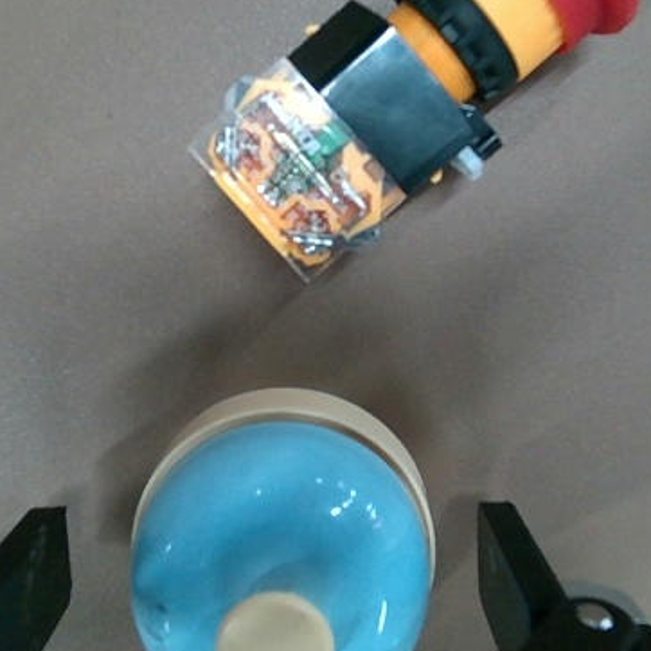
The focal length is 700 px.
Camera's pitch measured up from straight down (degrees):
11
